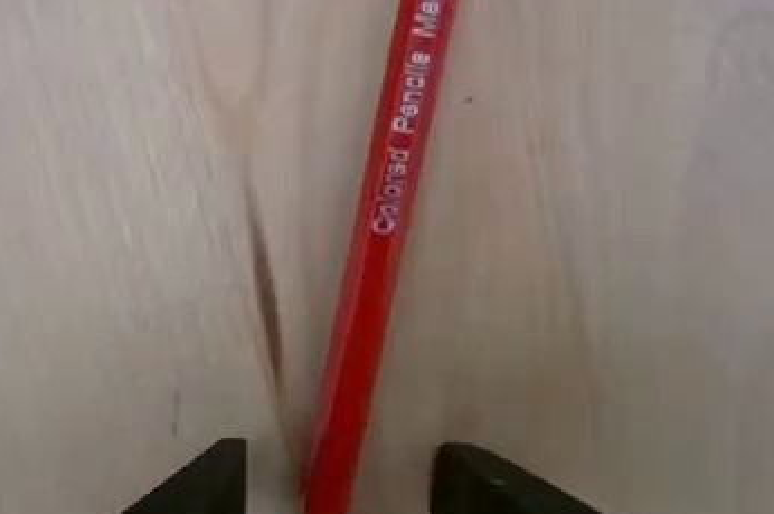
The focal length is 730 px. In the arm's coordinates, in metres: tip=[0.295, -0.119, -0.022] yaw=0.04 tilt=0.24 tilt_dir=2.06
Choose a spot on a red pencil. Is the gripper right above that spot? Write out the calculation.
Red pencil: at (343, 394)
Where the gripper would land: (348, 476)
Offset right in the image ≈ 0.000 m
Offset up in the image ≈ 0.016 m
Image right, in the arm's axes = (cos(yaw), sin(yaw)) = (cos(0.04), sin(0.04)) = (0.999, 0.040)
Image up, in the arm's axes = (-sin(yaw), cos(yaw)) = (-0.040, 0.999)
Move = offset right × image right + offset up × image up = 0.000 × (0.999, 0.040) + 0.016 × (-0.040, 0.999) = (-0.001, 0.016) m
Goal = tip + move = (0.295, -0.119) + (-0.001, 0.016) = (0.294, -0.103) m
Length of the move = √((-0.001)² + 0.016²) = 0.016 m
Lined up (within 0.02 m)? 0.016 < 0.02, so yes
